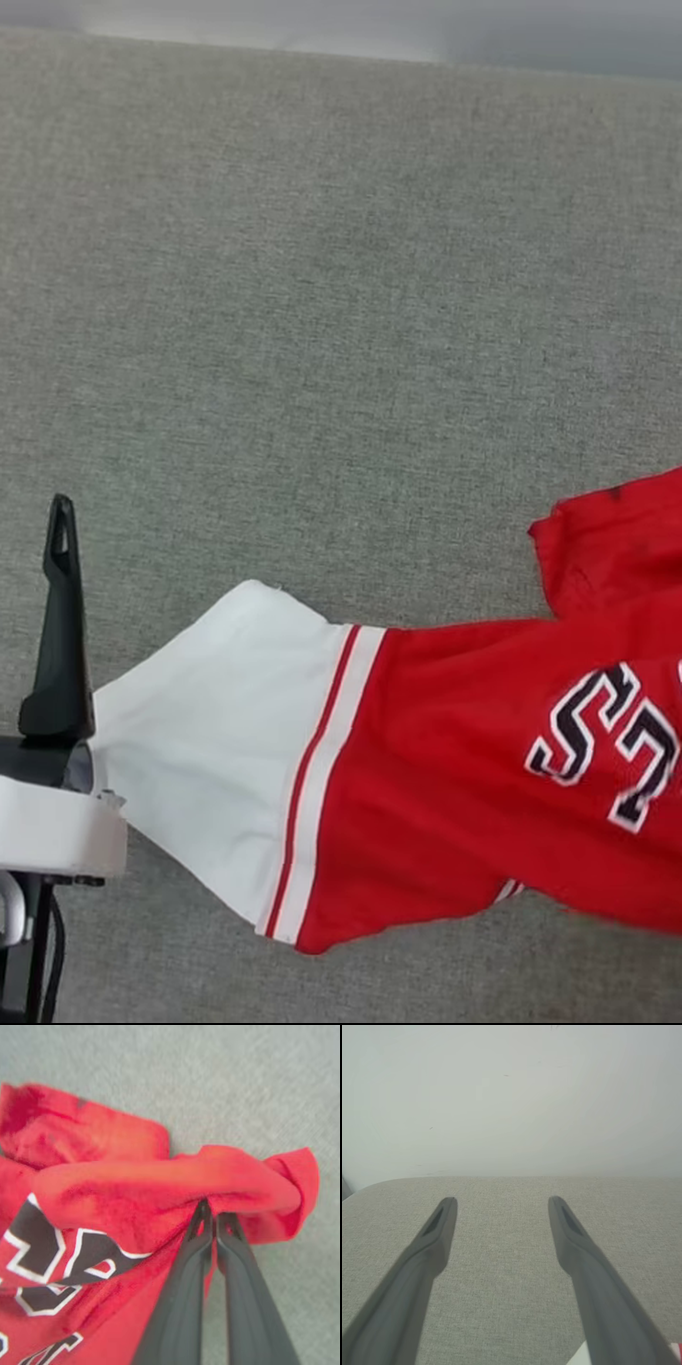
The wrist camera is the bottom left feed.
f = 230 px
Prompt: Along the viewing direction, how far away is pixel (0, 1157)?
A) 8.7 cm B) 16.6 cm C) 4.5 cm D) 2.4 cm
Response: B

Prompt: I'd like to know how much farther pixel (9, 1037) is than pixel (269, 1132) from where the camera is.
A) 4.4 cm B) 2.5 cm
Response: B

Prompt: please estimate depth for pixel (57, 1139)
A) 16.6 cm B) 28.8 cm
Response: A

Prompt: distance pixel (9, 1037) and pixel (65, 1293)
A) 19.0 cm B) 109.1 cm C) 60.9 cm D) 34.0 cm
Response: A

